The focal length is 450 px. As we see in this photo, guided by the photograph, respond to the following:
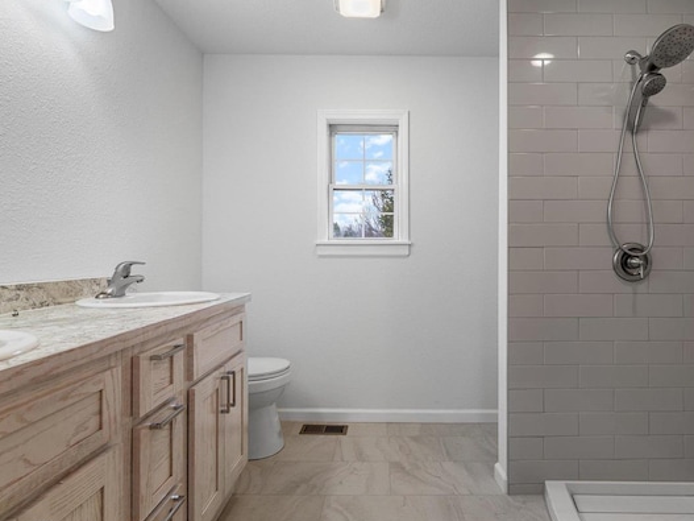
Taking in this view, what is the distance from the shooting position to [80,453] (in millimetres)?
925

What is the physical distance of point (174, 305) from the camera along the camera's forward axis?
1.59 m

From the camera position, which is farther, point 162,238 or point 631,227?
point 162,238

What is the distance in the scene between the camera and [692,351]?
6.47ft

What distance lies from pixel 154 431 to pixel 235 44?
2.42 metres

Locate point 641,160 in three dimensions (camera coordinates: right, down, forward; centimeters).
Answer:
(133, -45, 198)

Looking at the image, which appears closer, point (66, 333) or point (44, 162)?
point (66, 333)

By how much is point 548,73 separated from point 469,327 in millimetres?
1573

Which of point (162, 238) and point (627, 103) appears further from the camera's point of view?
point (162, 238)

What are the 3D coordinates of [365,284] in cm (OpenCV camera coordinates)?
(12, 15, 295)

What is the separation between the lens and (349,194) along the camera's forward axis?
3.08m

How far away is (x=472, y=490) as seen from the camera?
2063 mm

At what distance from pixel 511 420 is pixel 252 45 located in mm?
2595

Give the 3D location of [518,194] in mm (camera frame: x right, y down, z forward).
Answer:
(782, -300, 2026)

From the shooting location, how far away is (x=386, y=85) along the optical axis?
2942mm

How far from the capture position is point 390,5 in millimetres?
2376

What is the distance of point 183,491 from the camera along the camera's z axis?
143cm

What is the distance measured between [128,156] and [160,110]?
42 cm

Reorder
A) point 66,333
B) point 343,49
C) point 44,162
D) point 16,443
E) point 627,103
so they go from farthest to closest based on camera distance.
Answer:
point 343,49
point 627,103
point 44,162
point 66,333
point 16,443

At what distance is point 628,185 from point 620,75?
0.49 metres

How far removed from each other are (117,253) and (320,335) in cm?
134

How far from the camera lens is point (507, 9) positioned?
6.66ft

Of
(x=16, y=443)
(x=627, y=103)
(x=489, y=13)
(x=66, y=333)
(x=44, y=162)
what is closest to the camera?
(x=16, y=443)
